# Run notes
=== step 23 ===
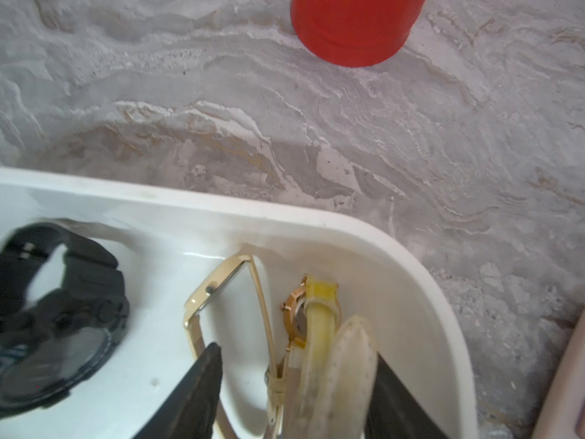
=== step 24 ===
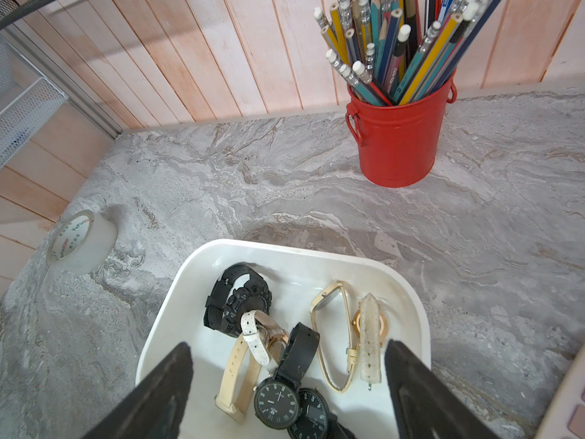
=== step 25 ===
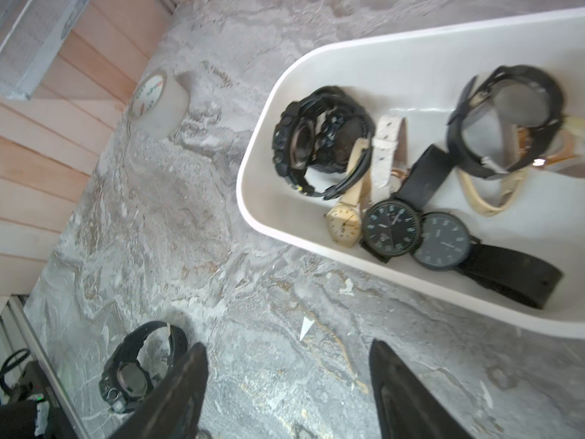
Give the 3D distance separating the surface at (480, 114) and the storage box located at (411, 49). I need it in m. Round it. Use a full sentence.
The vector from the surface at (480, 114) to the storage box located at (411, 49) has a length of 0.07 m.

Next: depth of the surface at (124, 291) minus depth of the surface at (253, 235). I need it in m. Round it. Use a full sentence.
The depth of the surface at (124, 291) exceeds that of the surface at (253, 235) by 0.08 m.

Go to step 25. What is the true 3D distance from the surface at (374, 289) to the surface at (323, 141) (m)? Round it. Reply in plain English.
Straight-line distance, the surface at (374, 289) to the surface at (323, 141): 0.12 m.

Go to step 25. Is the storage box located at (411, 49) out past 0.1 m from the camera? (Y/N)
Y

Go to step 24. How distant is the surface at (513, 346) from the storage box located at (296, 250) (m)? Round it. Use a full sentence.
The distance separating the storage box located at (296, 250) and the surface at (513, 346) is roughly 0.20 m.

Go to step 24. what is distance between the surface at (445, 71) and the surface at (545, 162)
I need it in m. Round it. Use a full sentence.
In the real scene, the surface at (445, 71) and the surface at (545, 162) are separated by 0.17 m, point to point.

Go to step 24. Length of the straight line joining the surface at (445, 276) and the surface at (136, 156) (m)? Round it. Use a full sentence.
The real-world distance between the surface at (445, 276) and the surface at (136, 156) is approximately 0.65 m.

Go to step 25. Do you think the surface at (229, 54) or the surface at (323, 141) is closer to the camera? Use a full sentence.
Of the surface at (229, 54) and the surface at (323, 141), the one in front from the camera's view is the surface at (323, 141).

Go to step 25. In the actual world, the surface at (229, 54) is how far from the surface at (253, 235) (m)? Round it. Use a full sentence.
Taking depth into account, the surface at (229, 54) and the surface at (253, 235) are 0.32 m apart.

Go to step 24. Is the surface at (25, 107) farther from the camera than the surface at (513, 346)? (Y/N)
Y

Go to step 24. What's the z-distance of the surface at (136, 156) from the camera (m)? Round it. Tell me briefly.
The surface at (136, 156) sits 0.58 m from the camera.

